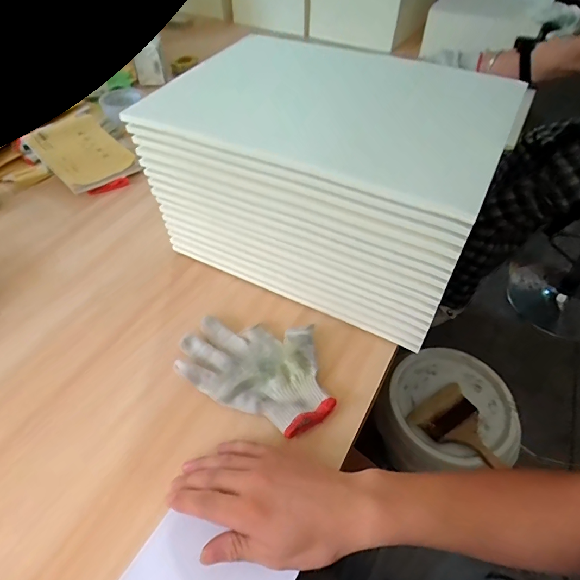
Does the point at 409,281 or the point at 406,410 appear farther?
the point at 406,410

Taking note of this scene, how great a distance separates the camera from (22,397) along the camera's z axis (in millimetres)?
460

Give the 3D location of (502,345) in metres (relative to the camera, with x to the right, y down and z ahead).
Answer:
(0.756, 0.197, 1.410)

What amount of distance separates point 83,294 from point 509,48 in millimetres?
1053

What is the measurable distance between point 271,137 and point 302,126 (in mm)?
55

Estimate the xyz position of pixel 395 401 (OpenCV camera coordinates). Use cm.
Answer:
(21.2, 22.3, 79.3)

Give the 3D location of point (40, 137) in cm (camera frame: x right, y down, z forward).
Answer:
(-45.2, -27.7, 71.6)

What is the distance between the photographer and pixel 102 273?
570 mm

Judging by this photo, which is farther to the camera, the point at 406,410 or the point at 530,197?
the point at 530,197

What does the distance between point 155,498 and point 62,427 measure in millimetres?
139

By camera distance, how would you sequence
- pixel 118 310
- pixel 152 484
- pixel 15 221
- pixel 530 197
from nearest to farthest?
pixel 152 484, pixel 118 310, pixel 15 221, pixel 530 197

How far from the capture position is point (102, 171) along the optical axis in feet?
2.277

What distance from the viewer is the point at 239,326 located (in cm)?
50.7

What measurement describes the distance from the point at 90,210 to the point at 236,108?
291mm

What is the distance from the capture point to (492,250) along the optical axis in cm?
122.8

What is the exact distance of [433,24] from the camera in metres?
1.008

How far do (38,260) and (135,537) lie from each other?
418 millimetres

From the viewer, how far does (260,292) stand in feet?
1.762

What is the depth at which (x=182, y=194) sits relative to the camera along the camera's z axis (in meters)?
0.481

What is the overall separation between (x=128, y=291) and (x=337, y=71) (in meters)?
0.402

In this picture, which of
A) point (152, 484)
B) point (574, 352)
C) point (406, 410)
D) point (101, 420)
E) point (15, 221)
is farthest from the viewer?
point (574, 352)

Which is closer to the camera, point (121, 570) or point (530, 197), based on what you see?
point (121, 570)

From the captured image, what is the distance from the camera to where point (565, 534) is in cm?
29.3
